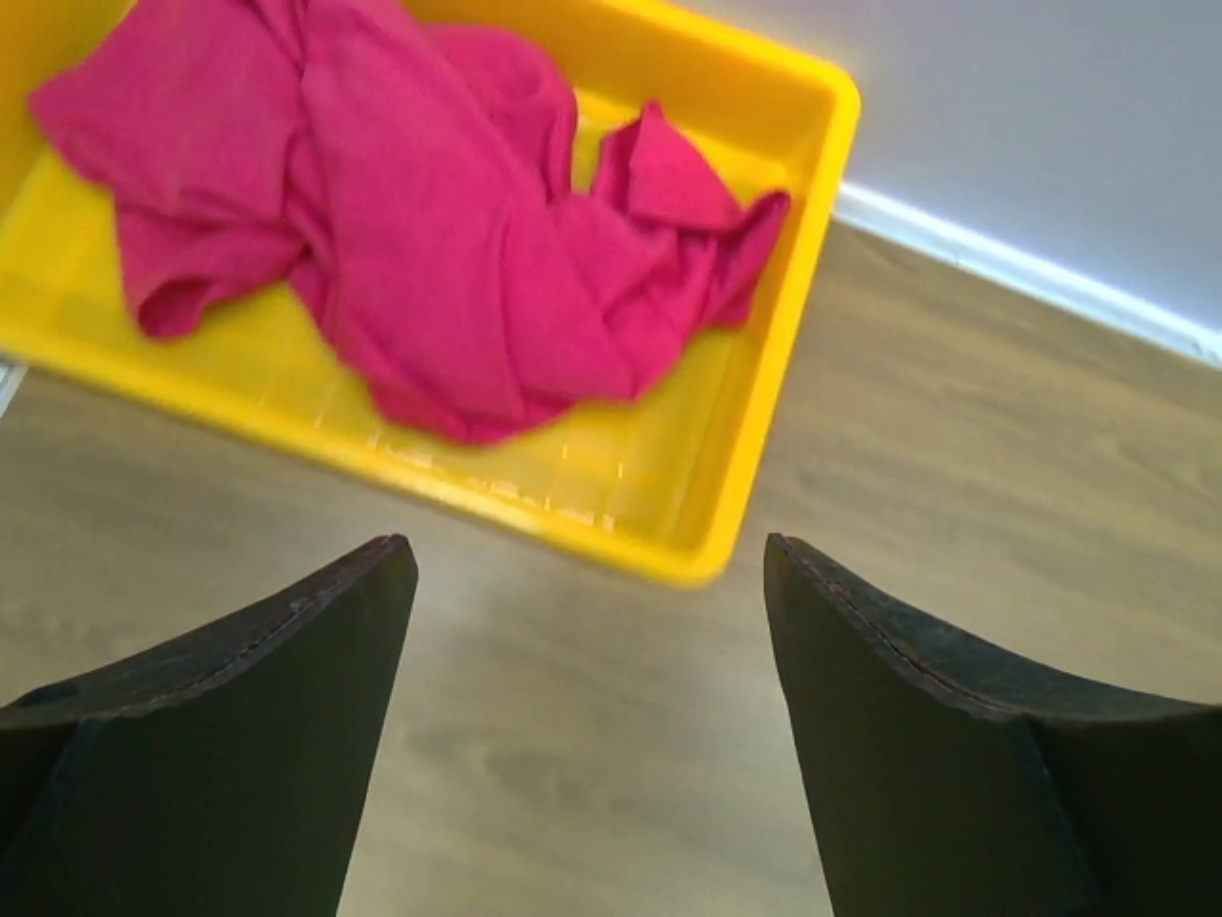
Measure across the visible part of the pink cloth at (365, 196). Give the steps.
Actual size ~ 33.2 cm
Endpoints: (48, 85), (729, 324)
Size in pixels = sqrt((729 - 48)**2 + (324 - 85)**2) = 722 px
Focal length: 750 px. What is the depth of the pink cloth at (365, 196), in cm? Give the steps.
Depth = focal length * actual size / size in pixels = 750 * 33.2 / 722 = 34.5 cm
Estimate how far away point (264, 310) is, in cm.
34.8
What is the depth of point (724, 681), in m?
0.342
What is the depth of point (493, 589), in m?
0.338
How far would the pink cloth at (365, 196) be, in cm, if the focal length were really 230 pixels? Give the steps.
Depth = focal length * actual size / size in pixels = 230 * 33.2 / 722 = 10.6 cm
